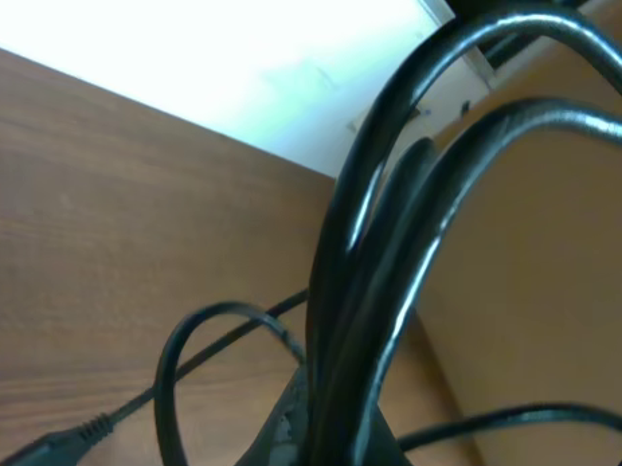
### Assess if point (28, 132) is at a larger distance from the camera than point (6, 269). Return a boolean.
True

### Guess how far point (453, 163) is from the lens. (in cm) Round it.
6

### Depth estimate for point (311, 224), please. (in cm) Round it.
82

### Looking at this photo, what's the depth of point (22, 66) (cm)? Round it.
52

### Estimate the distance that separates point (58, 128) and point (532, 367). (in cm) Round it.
85

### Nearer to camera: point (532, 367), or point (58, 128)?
point (58, 128)

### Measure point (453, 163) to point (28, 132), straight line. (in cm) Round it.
54

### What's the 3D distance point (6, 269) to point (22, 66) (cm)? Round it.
27

